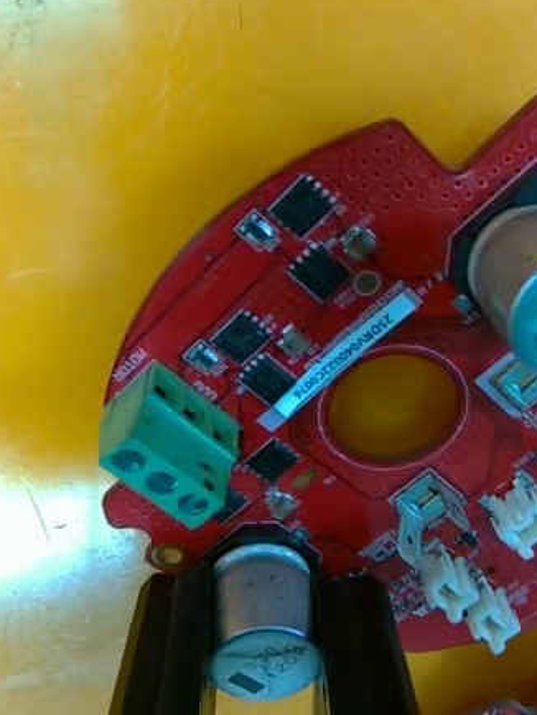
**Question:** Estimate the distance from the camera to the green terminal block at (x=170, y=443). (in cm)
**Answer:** 8.4

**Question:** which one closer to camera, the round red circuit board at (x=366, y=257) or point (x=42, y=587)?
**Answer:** round red circuit board at (x=366, y=257)

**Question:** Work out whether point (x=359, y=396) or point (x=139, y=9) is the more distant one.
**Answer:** point (x=359, y=396)

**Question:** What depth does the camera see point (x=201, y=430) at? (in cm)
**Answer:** 8.8

